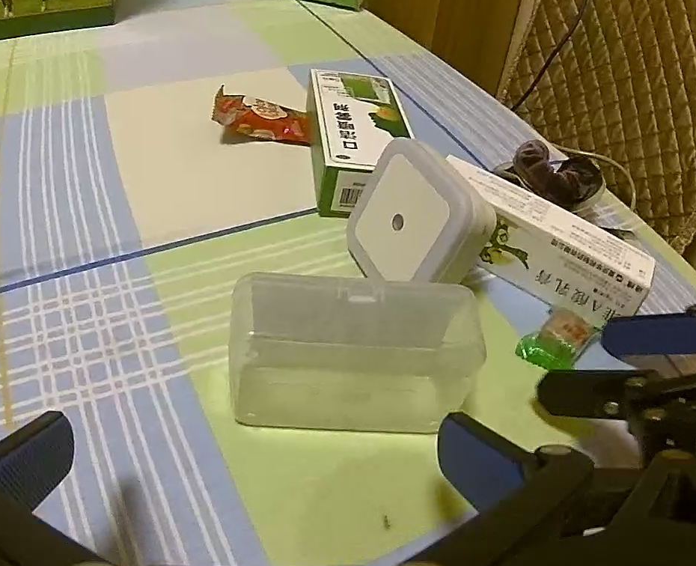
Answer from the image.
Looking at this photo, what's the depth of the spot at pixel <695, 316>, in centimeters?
about 20.4cm

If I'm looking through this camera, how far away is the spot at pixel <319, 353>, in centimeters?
about 17.7cm

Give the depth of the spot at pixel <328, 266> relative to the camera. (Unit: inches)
about 10.7in

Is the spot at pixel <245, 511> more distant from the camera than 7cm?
yes

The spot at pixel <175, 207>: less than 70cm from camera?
yes

